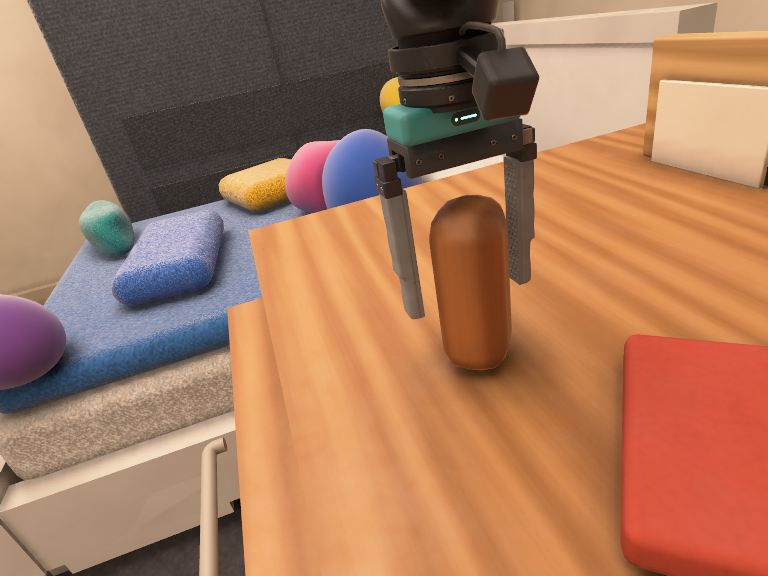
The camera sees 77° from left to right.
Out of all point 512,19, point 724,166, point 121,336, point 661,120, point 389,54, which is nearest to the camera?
point 389,54

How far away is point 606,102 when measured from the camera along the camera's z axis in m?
1.300

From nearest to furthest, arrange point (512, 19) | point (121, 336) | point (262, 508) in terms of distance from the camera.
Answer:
point (262, 508), point (121, 336), point (512, 19)

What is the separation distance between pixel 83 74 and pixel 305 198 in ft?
3.760

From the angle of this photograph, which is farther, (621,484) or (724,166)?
(724,166)

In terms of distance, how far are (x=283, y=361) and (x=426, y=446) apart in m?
0.163

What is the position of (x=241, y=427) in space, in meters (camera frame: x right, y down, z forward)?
(-0.141, 0.138, 0.473)

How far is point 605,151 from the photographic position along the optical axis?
2.516ft

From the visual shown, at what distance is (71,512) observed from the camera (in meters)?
1.109

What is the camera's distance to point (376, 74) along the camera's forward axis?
2.214 m

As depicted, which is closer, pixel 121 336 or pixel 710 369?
pixel 710 369

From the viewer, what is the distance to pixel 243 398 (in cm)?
51.1

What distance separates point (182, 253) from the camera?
1.280 metres

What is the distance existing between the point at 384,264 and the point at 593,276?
8.69 inches

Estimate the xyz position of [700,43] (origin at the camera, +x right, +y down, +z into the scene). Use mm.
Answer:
(384, -297, 582)

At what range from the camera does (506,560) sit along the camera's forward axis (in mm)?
241

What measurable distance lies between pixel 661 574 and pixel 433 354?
20.7 cm

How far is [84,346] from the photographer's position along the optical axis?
1.138m

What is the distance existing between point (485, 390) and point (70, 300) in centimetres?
142.7

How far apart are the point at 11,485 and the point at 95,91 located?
1504mm

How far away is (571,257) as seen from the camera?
19.41 inches

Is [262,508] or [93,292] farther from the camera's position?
[93,292]

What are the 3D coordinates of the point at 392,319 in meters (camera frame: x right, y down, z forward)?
(0.008, 0.029, 0.449)
